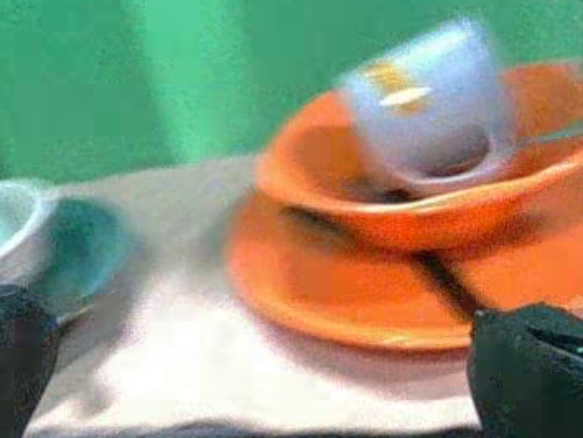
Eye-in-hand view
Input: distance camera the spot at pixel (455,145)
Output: 36.0 cm.
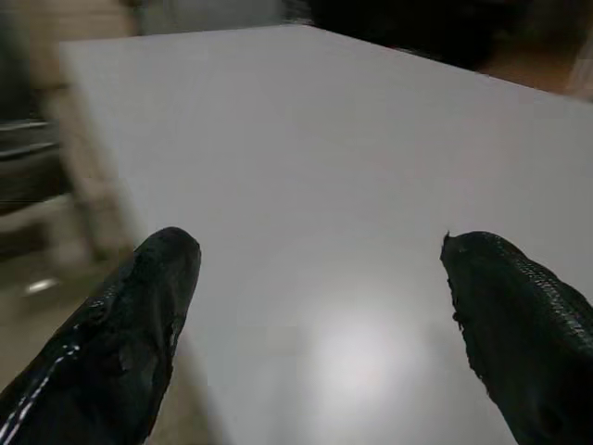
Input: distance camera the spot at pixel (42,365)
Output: 5.5 cm.
